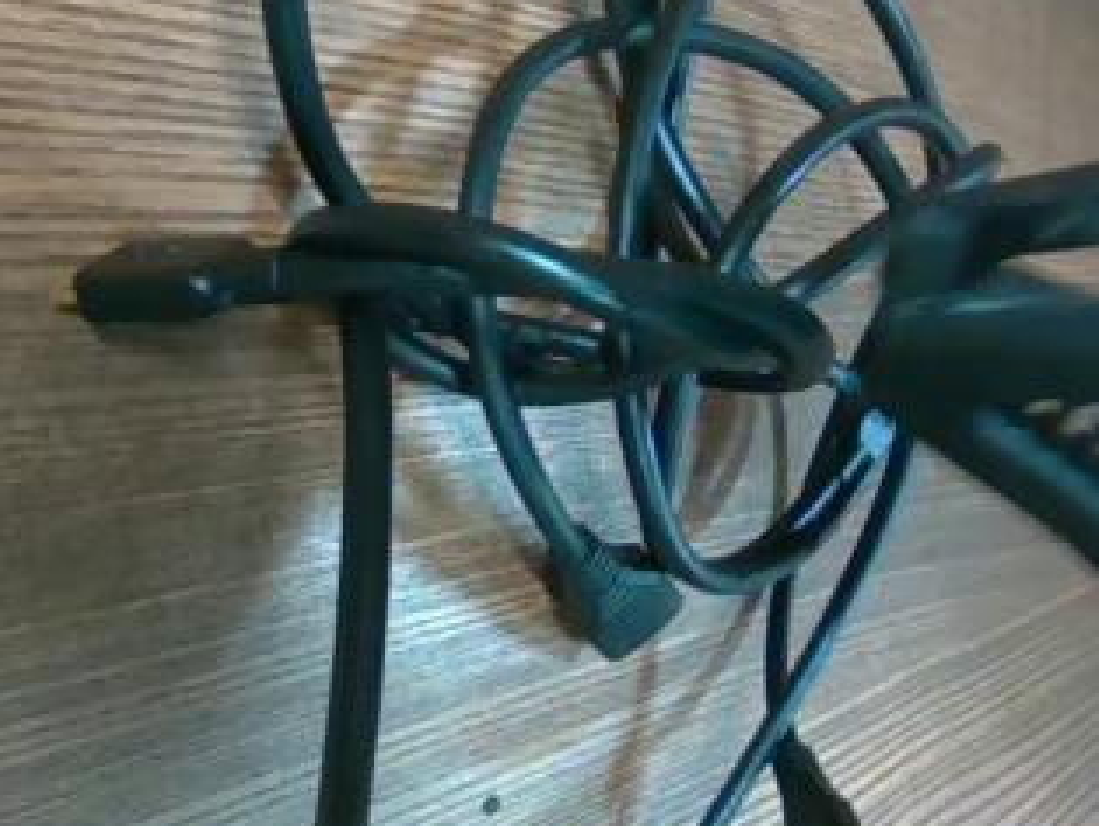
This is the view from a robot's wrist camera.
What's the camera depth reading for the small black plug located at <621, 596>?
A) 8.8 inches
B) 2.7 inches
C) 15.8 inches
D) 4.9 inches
A) 8.8 inches
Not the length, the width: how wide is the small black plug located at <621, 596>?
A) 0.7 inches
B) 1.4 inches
A) 0.7 inches
